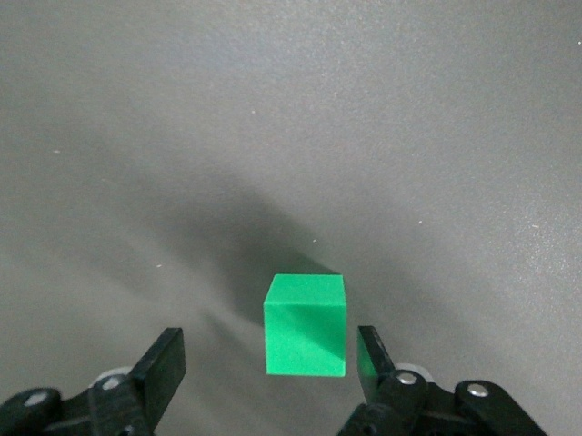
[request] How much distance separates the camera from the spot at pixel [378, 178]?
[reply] 6.6 inches.
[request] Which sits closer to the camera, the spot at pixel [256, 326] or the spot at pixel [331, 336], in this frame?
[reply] The spot at pixel [331, 336].
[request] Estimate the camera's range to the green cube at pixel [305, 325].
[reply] 5.8 inches.
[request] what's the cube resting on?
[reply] a grey surface
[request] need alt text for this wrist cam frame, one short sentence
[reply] A green cube sits on a plain grey surface between two black gripper fingers.
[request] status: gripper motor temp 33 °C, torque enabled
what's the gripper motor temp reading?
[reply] 33 °C
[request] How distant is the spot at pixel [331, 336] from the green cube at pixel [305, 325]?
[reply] 0.5 inches.
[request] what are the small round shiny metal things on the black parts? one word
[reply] screws
